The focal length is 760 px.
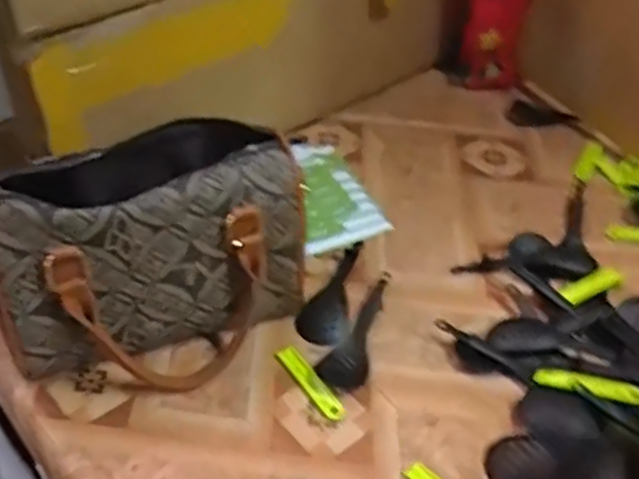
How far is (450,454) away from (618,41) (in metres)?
0.58

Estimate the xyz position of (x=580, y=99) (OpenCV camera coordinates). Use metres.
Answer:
(0.316, -0.170, 0.926)

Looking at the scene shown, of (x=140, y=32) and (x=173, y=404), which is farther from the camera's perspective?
(x=140, y=32)

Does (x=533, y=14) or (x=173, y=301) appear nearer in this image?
(x=173, y=301)

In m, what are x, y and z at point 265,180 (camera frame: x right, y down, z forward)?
(-0.038, -0.042, 0.542)

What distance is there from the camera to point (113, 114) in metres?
0.70

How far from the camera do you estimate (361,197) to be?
752 millimetres

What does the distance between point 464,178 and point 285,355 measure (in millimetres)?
303

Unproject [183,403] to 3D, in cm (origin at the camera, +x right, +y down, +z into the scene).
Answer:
(-10.1, 12.2, 56.1)

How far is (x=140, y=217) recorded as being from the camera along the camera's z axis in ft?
1.67

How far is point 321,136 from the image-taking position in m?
0.84

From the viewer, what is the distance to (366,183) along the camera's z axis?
0.78m

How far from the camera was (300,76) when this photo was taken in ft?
2.69

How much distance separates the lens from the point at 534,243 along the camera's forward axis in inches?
27.11

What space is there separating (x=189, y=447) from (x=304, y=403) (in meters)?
0.09

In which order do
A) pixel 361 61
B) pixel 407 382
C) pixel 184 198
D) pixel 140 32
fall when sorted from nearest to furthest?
1. pixel 184 198
2. pixel 407 382
3. pixel 140 32
4. pixel 361 61

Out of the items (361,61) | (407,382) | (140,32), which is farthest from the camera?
(361,61)

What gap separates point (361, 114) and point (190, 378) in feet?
1.36

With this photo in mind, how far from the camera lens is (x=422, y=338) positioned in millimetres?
618

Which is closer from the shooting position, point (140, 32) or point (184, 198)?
point (184, 198)

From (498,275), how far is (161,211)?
1.037 ft

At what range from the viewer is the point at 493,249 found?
703 millimetres

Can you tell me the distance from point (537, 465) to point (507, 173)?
361 mm
